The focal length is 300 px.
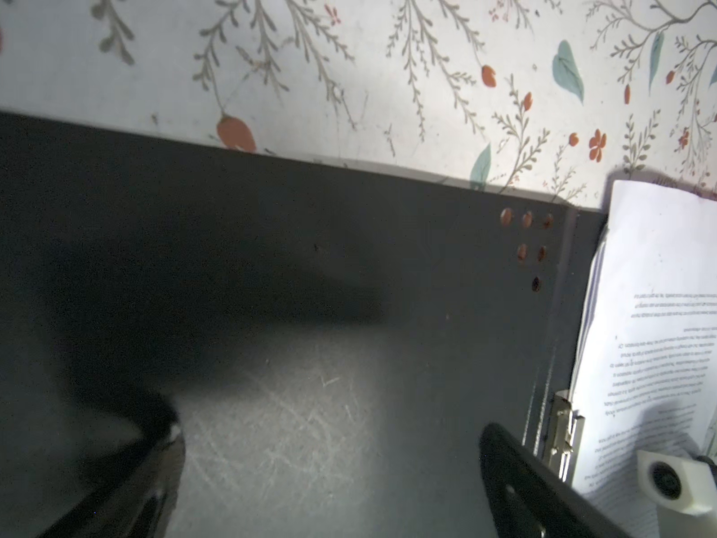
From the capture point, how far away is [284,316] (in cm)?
10.1

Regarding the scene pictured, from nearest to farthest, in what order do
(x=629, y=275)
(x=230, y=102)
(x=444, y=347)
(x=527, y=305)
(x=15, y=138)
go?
(x=15, y=138), (x=230, y=102), (x=444, y=347), (x=527, y=305), (x=629, y=275)

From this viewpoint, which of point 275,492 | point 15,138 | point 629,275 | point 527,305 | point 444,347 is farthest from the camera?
point 629,275

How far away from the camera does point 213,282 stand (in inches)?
3.45

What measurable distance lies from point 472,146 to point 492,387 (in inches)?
4.36

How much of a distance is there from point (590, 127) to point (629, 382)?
174mm

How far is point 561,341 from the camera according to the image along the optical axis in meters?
0.19

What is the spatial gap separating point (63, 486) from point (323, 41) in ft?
0.47

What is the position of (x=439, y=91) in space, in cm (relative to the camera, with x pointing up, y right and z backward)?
(6.6, 3.2, -12.5)

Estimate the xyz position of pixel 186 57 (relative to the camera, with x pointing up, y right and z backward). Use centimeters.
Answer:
(5.5, -4.8, -8.0)

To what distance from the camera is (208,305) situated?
8.8cm

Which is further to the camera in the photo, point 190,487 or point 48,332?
point 190,487

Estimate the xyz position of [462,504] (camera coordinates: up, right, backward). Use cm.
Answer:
(-11.5, 5.3, -16.4)

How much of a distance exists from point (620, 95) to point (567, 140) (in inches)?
2.03

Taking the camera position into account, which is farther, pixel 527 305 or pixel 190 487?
pixel 527 305

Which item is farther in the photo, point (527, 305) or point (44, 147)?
point (527, 305)

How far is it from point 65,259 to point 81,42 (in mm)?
50

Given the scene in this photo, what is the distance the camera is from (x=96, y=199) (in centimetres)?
7.1

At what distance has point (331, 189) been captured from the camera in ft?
0.34

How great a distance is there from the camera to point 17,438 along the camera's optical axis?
69mm

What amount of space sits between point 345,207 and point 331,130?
25 millimetres

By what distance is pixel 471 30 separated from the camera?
12.8cm

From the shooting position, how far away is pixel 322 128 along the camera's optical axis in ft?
0.34
